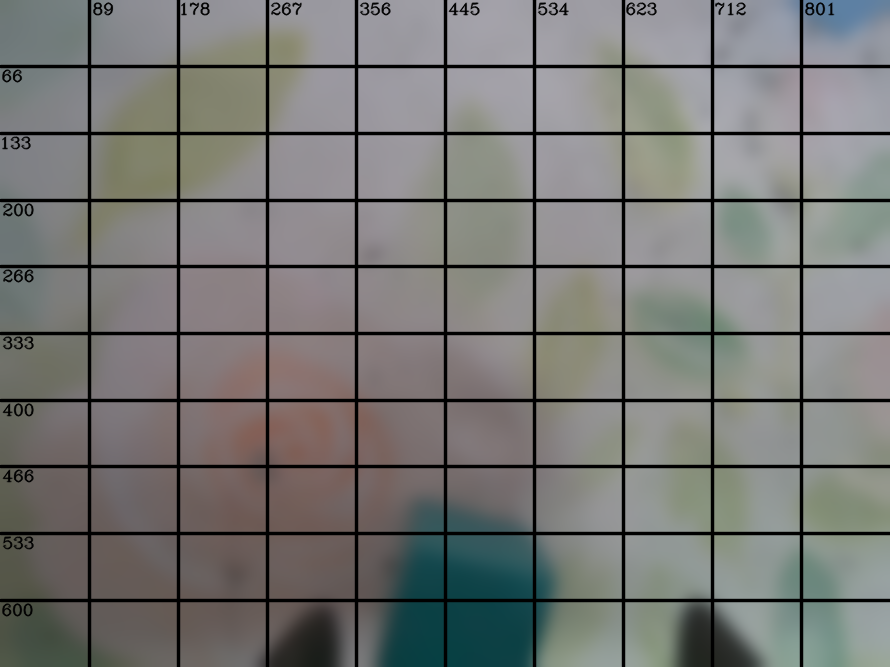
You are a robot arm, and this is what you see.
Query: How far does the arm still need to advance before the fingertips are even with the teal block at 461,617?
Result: Something like 0.6 centimetres.
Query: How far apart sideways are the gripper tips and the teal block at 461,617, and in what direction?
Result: I'd say 0.9 centimetres left.
